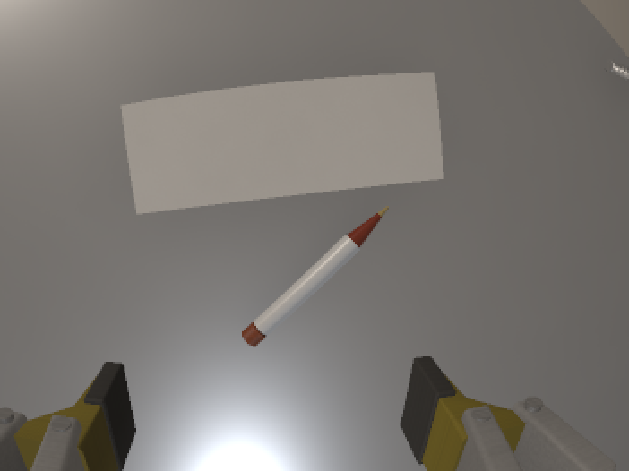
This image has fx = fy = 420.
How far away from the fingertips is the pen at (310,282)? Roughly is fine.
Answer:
9 cm in a straight line.
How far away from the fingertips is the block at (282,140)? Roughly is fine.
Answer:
10 cm in a straight line.
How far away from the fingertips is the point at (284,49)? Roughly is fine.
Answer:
15 cm in a straight line.
